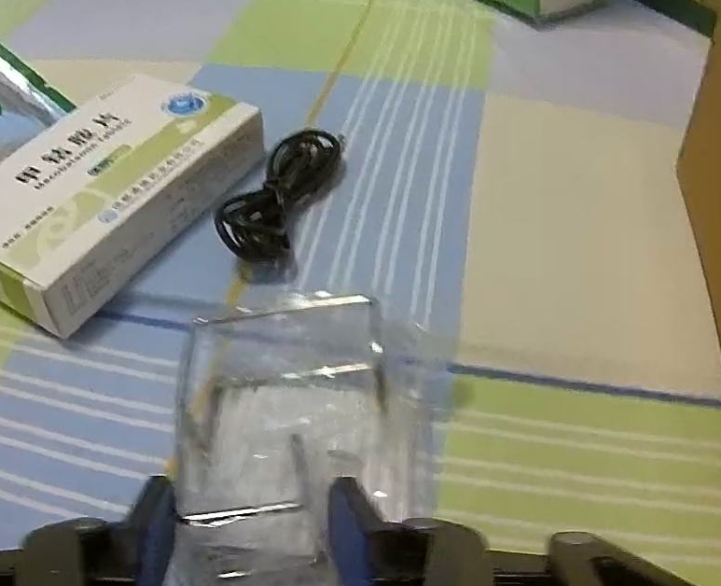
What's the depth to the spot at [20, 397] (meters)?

approx. 0.202 meters

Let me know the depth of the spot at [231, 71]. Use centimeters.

approx. 34.7 centimeters

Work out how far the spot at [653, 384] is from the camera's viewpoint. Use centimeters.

approx. 22.1 centimeters

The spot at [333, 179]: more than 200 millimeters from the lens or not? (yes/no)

yes

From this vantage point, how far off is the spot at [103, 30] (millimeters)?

approx. 384 millimeters

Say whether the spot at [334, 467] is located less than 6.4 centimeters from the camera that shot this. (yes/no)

no

